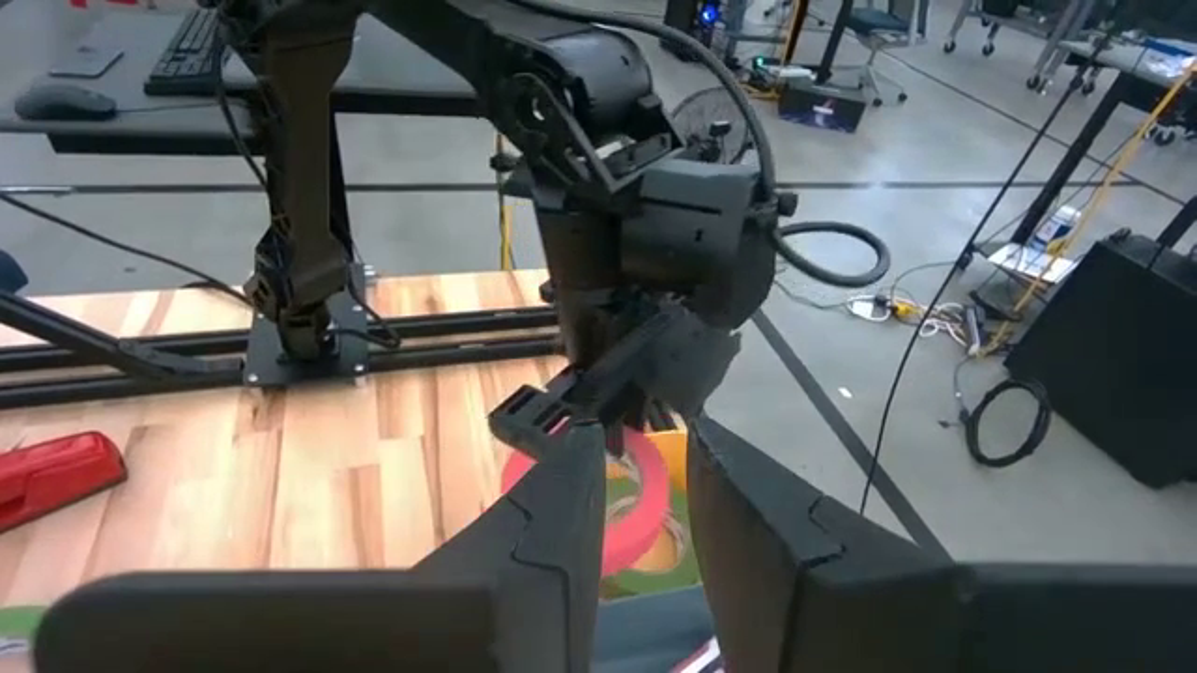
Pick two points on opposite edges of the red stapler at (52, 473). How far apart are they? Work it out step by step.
Physical size ~ 5.6 cm
Edge pixels: (40, 444), (65, 505)
Size in pixels = sqrt((65 - 40)**2 + (505 - 444)**2) = 66 px
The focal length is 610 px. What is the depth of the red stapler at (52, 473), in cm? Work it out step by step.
Distance from the camera = focal length * physical size / size in pixels = 610 * 5.6 / 66 = 51.8 cm
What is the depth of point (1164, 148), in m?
4.448
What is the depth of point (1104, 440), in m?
2.008
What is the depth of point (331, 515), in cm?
55.6
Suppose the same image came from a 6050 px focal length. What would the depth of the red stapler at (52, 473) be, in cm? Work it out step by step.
Distance from the camera = focal length * physical size / size in pixels = 6050 * 5.6 / 66 = 513.3 cm
